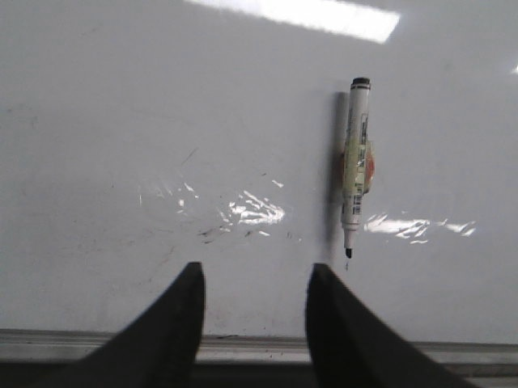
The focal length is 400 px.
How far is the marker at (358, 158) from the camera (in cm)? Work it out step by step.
Actual size ≈ 12.0 cm
Edges: (353, 237), (364, 77)
Size in the image = √((364 - 353)² + (237 - 77)²) = 160 px
Distance = focal length × actual size / size in the image = 400 × 12.0 / 160 = 30.0 cm
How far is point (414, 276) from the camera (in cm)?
34.3
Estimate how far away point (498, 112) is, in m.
0.360
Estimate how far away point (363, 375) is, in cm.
7.2
